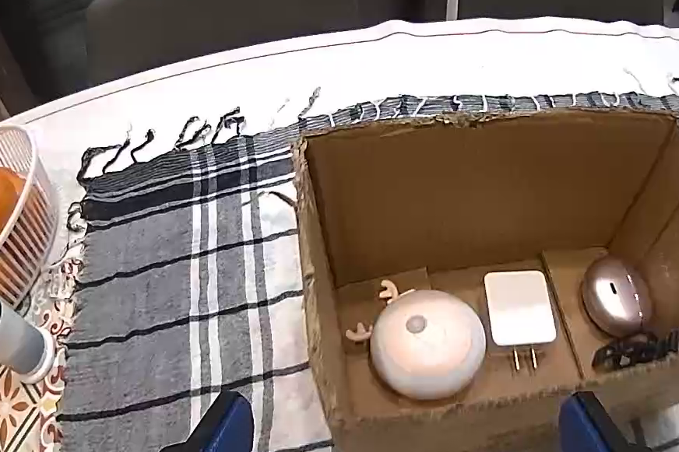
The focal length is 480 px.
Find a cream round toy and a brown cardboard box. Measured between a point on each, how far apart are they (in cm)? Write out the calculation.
Cream round toy: pixel (426, 342), depth ≈ 27.9 cm
Brown cardboard box: pixel (439, 202), depth ≈ 28.6 cm
Difference across the image ≈ 8.4 cm
Depth difference = 28.6 − 27.9 = 0.7 cm
Distance = √(difference across the image² + depth difference²) = √(8.4² + 0.7²) = 8.4 cm
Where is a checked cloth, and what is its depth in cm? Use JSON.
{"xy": [188, 300], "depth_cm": 34.4}
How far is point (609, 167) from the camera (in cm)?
28.2
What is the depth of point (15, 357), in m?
0.276
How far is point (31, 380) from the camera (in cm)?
29.7
